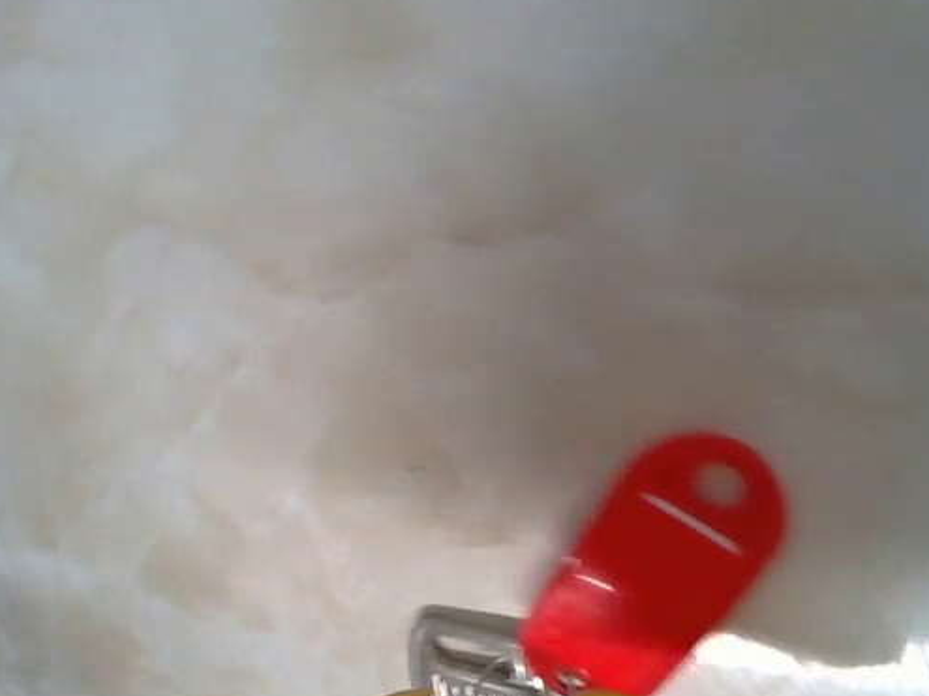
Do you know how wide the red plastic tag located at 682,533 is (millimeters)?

22 mm

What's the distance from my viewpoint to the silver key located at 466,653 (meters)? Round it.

0.12 m

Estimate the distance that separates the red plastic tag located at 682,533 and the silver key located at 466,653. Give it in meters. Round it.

0.04 m

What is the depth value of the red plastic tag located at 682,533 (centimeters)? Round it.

10 cm

